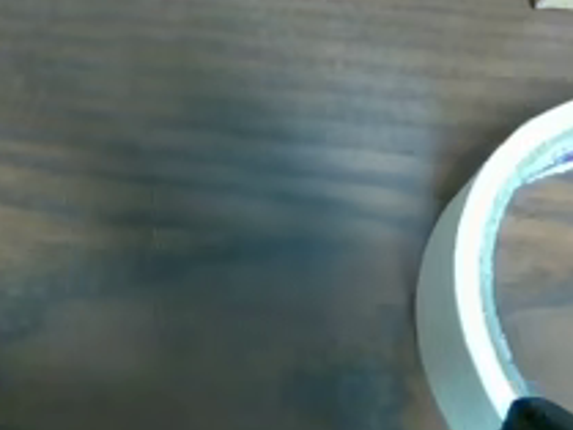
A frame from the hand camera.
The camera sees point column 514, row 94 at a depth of 22.4 centimeters.
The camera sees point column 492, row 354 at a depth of 17.3 centimeters.
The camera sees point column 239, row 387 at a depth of 18.8 centimeters.
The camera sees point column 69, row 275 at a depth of 18.9 centimeters.
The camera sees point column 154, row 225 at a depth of 19.7 centimeters.
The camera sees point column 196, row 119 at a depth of 20.8 centimeters.
